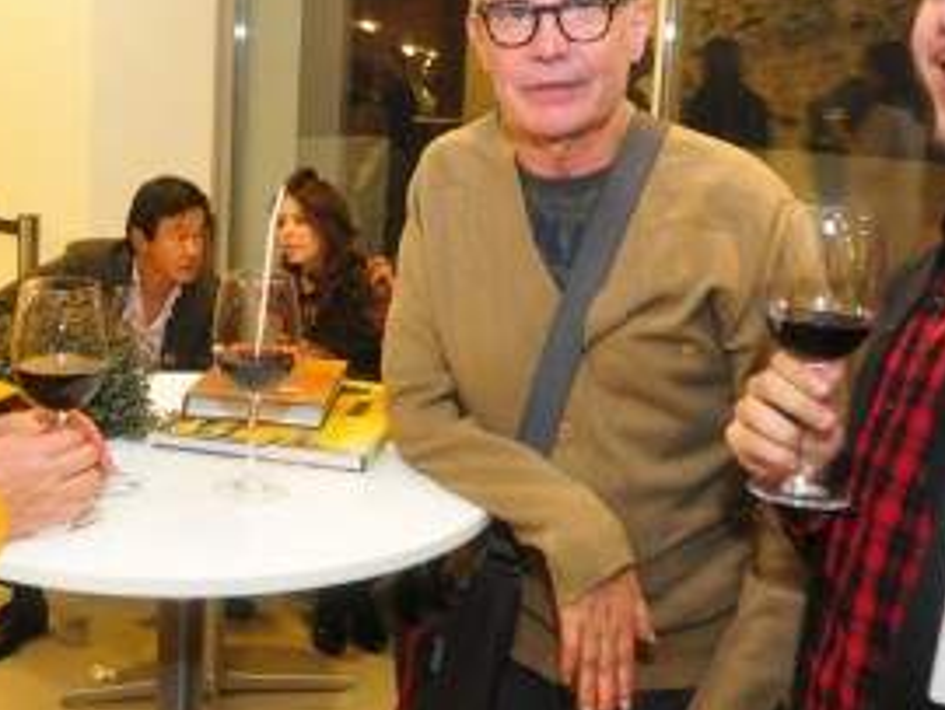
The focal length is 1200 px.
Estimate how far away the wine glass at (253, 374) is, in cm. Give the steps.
Edge pixels: (257, 273), (255, 459)
Actual span ≈ 23.3 cm
Span in the image = √((257 - 255)² + (459 - 273)²) = 186 px
Distance = focal length × actual span / span in the image = 1200 × 23.3 / 186 = 150.3 cm
